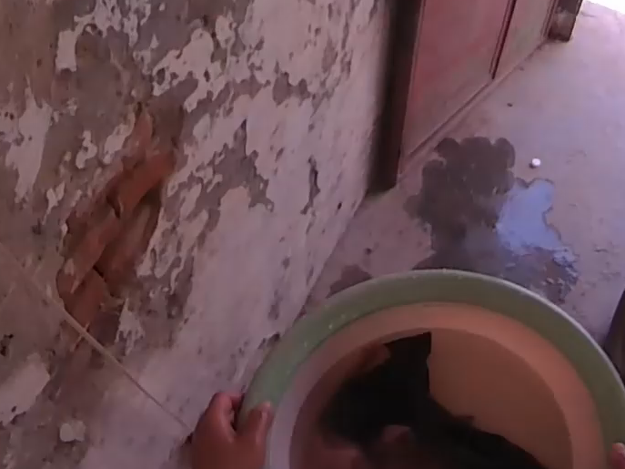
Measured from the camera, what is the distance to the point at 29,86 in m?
0.414

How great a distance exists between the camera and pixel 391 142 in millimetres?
1522

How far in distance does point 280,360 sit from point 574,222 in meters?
1.358

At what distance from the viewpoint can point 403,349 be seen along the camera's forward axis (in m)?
0.600

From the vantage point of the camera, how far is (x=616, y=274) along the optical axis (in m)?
1.498

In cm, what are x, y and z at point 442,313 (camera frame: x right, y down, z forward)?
(13.5, 8.5, 58.2)

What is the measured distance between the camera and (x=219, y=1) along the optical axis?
2.005ft

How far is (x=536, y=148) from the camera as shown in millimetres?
1767

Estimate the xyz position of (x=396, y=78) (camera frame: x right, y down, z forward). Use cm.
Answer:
(20.8, -38.9, 136.2)

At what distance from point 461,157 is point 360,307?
1.294 metres

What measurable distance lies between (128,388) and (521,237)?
49.49 inches

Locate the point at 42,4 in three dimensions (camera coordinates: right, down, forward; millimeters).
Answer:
(-224, -171, 387)

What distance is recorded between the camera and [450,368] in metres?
0.600

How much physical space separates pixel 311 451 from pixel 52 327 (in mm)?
302

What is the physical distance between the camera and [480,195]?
5.506ft

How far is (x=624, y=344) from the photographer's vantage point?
1.259m

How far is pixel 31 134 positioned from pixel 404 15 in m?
0.963
